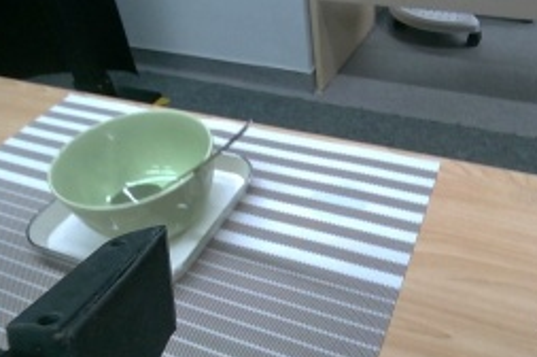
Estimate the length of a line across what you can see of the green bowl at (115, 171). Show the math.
Physical size ≈ 12.1 cm
Opposite edges: (49, 174), (213, 174)
Apparent size = 213 − 49 = 164 px
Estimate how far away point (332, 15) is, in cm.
157.6
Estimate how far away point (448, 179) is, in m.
0.40
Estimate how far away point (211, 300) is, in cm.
32.9
